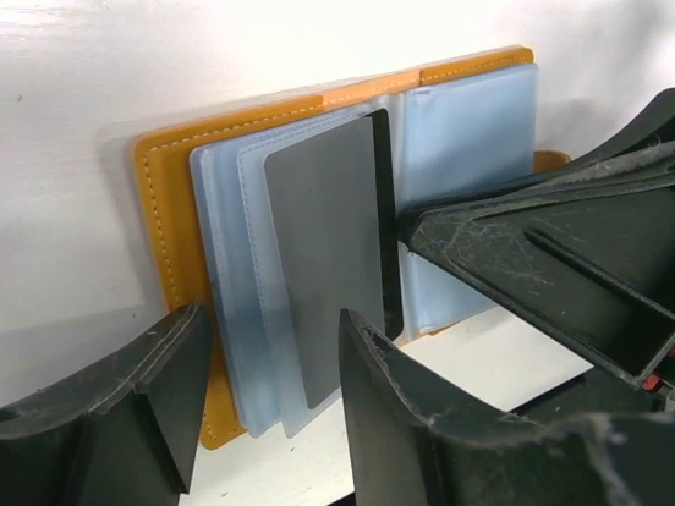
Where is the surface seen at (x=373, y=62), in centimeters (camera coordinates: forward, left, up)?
(17.0, -1.1, 6.0)

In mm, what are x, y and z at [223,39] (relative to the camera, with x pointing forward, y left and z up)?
(139, 31, 57)

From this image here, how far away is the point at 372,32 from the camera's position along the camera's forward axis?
16.7cm

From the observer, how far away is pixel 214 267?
0.146m

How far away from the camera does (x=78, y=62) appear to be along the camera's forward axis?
0.119 metres

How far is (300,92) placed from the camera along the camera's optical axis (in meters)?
0.157

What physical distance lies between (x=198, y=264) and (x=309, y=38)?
0.240ft

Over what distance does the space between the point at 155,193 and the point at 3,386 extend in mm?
63

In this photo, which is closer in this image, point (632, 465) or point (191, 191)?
point (632, 465)

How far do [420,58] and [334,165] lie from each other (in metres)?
0.051

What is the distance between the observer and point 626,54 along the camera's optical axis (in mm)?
256

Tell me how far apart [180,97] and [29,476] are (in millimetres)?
107

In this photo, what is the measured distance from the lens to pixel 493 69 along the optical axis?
0.663 ft

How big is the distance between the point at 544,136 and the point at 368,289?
0.363 feet

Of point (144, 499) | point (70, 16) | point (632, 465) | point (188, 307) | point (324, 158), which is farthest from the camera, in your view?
point (324, 158)

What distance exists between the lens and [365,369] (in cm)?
10.1

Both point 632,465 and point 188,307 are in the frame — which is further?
point 188,307

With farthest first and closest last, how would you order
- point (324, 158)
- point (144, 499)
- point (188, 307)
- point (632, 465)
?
1. point (324, 158)
2. point (188, 307)
3. point (144, 499)
4. point (632, 465)

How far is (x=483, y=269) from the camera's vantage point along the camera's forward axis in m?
0.172

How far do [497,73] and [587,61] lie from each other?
0.068 metres

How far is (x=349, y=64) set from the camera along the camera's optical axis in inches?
6.50

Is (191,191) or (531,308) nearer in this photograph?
(191,191)

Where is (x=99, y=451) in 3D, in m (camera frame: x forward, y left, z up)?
(0.068, 0.032, -0.027)
